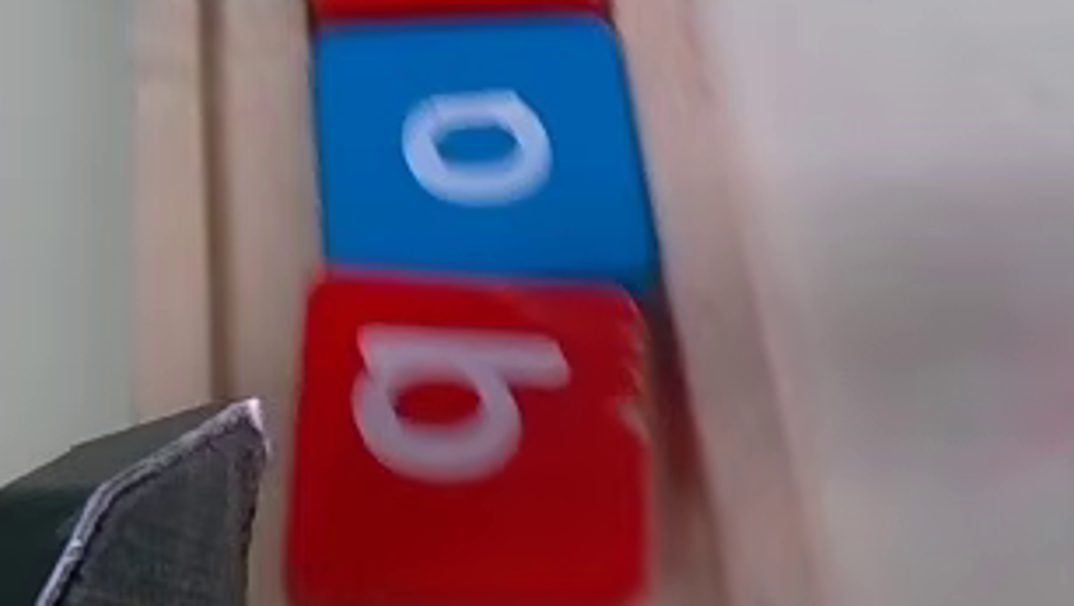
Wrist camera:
From the small blue square at (481, 141), which vertical direction in the image leads to the red letter block at (470, 432)? Say up or down. Down
is a 7 cm opening between the fingers wide enough for the small blue square at (481, 141)? Yes
